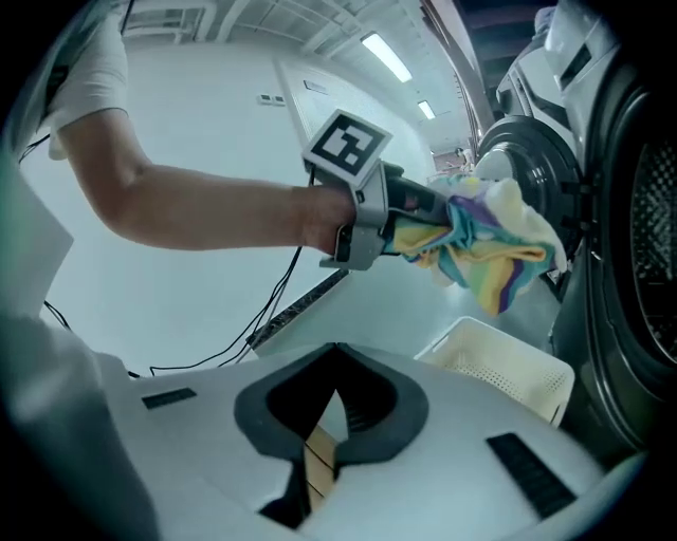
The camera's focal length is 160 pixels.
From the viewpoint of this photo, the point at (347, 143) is 12.3 cm away.
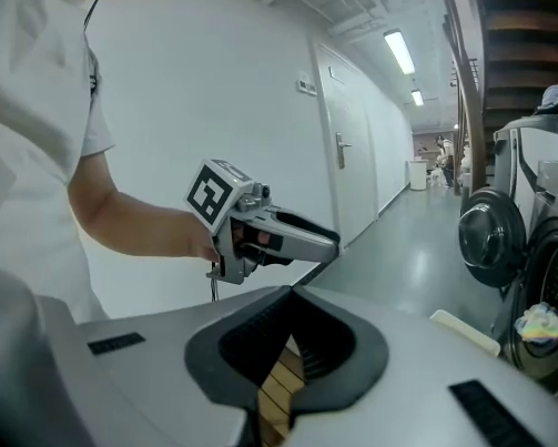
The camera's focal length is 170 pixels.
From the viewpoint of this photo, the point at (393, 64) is 185.0 cm away.
